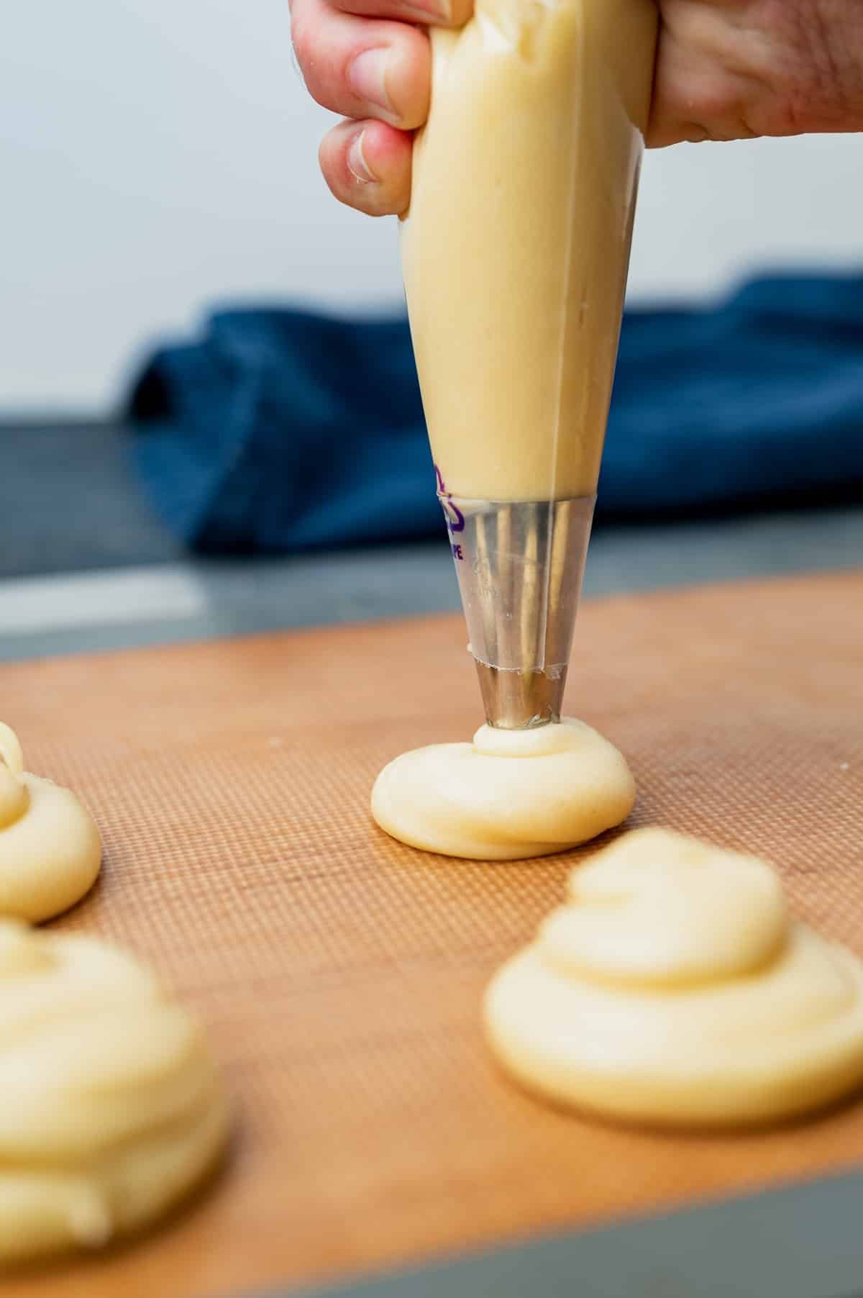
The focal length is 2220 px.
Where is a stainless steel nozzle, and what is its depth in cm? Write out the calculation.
Location: (519, 597)
Edges: (519, 501), (522, 727)
Span in pixels = sqrt((522 - 519)**2 + (727 - 501)**2) = 226 px
Actual span ~ 3.9 cm
Distance from the camera = focal length * actual span / span in pixels = 2220 * 3.9 / 226 = 38.3 cm
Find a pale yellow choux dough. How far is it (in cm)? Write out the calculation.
Location: (506, 792)
Edges: (371, 807), (633, 781)
Span in pixels = sqrt((633 - 371)**2 + (807 - 781)**2) = 263 px
Actual span ~ 4.5 cm
Distance from the camera = focal length * actual span / span in pixels = 2220 * 4.5 / 263 = 38.0 cm
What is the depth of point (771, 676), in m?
0.479
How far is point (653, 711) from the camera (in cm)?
45.7
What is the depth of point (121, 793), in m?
0.414
